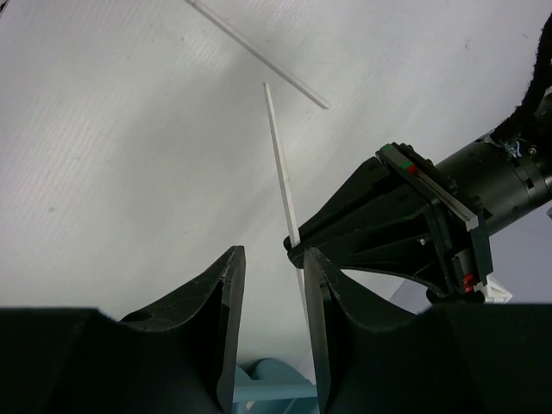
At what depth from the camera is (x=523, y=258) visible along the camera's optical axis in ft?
1.91

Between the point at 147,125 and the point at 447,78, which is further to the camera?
the point at 447,78

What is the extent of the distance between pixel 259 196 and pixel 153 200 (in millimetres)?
122

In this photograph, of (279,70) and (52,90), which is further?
(279,70)

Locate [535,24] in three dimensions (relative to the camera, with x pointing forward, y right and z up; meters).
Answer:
(0.506, 0.394, 0.272)

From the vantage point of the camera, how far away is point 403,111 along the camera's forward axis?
0.46 metres

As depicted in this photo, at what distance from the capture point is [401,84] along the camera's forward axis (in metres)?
0.43

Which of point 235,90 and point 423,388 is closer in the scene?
point 423,388

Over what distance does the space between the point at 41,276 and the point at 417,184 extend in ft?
1.13

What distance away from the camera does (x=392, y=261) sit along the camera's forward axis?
0.697 feet

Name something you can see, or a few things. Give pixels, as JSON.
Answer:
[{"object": "held stick", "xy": [280, 155]}]

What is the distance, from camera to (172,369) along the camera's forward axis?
67 millimetres

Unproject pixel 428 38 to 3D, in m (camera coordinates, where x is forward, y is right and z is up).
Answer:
(0.421, 0.194, 0.209)

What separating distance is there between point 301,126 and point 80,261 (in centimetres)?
27.5

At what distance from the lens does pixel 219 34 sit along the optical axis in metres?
0.30

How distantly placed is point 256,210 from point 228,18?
208 mm

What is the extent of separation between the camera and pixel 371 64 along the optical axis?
0.40 meters

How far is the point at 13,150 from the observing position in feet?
0.89
